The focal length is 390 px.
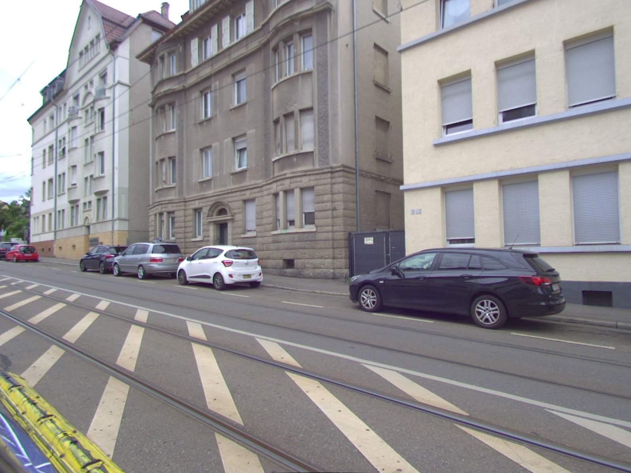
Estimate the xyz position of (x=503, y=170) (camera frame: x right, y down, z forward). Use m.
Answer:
(5.13, -1.76, 10.65)

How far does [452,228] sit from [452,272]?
4.73m

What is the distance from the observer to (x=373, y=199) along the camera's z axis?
1680 cm

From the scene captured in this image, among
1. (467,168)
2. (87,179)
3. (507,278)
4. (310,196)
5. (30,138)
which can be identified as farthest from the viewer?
(30,138)

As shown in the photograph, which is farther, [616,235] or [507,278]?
[616,235]

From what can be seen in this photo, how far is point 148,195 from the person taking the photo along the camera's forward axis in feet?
98.8

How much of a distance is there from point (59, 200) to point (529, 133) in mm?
39755

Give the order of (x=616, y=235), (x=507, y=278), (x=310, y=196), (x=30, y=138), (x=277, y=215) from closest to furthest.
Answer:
(x=507, y=278), (x=616, y=235), (x=310, y=196), (x=277, y=215), (x=30, y=138)

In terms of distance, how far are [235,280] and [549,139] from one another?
9973 millimetres

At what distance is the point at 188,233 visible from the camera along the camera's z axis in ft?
73.7

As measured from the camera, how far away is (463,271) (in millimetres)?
7432

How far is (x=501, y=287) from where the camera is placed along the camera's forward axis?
6.99 m

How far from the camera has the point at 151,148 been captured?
2534 centimetres

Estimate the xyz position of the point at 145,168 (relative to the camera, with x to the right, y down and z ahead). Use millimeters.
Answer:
(-12862, -4998, 30065)

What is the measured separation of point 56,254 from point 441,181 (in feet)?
123

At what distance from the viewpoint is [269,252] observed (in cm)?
1736

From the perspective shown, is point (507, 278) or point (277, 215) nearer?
point (507, 278)

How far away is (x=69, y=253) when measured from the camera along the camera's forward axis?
34462 mm

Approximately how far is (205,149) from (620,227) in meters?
19.6

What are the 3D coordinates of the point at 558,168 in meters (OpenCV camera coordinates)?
(6.15, -1.67, 9.85)

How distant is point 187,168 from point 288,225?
920 centimetres

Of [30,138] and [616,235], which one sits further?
[30,138]

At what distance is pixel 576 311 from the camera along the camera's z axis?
26.4 feet
